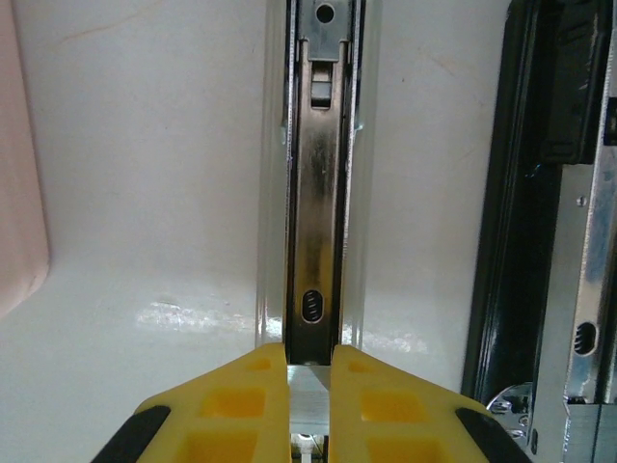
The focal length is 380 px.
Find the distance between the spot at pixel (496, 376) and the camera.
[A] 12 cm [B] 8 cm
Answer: A
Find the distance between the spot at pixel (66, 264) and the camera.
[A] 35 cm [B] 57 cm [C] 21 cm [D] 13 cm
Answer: D
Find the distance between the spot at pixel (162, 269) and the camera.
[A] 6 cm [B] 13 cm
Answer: B
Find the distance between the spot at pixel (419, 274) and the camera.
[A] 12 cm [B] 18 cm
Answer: A
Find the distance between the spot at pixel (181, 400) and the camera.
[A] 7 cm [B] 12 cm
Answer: A
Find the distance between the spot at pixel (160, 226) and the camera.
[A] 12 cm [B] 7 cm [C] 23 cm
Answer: A
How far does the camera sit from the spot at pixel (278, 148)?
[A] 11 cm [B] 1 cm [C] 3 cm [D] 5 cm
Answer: A
